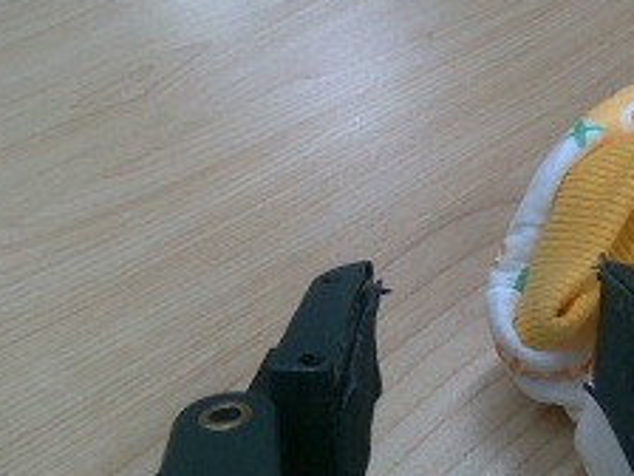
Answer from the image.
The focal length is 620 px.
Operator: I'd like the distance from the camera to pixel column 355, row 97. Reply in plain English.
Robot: That's 24.5 centimeters.
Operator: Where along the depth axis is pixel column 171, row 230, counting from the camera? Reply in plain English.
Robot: Looks like 21.3 centimeters.
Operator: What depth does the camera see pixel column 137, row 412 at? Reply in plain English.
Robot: Close to 17.1 centimeters.
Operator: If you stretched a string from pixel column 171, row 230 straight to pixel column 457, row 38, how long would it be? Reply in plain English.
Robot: 14.4 centimeters
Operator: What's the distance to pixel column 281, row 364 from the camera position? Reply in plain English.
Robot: It's 7.8 centimeters away.
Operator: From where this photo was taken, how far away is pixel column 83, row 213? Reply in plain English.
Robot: Estimated at 22.4 centimeters.
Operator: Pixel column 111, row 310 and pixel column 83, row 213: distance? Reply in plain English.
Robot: ~4.5 centimeters
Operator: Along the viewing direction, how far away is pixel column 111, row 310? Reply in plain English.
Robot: I'd estimate 19.6 centimeters.
